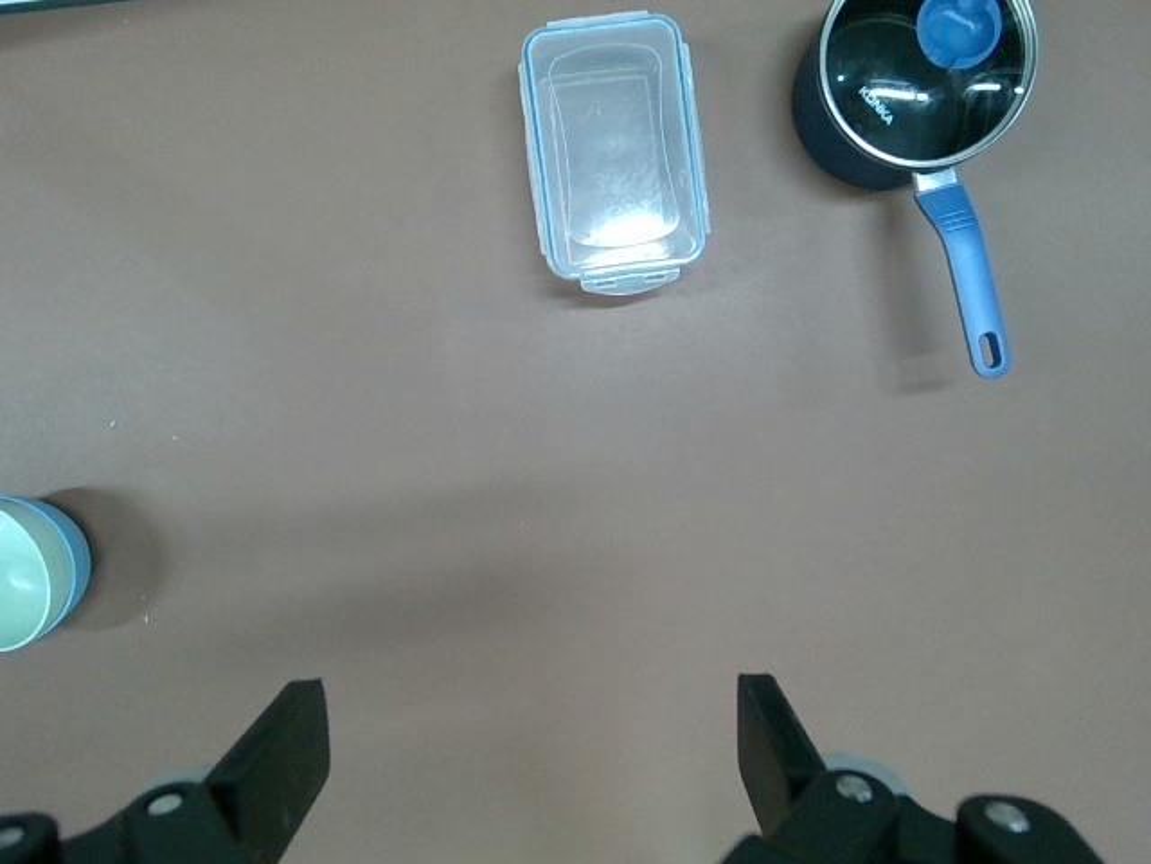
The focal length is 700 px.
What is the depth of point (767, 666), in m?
0.665
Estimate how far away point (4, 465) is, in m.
0.647
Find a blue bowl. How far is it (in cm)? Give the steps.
Pixel: (76, 569)
Opposite edges: (45, 503), (45, 634)
Size in the image = 634 − 503 = 131 px
Actual size ≈ 11.3 cm
Distance = focal length × actual size / size in the image = 700 × 11.3 / 131 = 60.4 cm
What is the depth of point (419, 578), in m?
0.657
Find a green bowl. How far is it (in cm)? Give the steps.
Pixel: (15, 580)
Opposite edges: (46, 504), (46, 634)
Size in the image = 634 − 504 = 130 px
Actual size ≈ 11.1 cm
Distance = focal length × actual size / size in the image = 700 × 11.1 / 130 = 59.8 cm
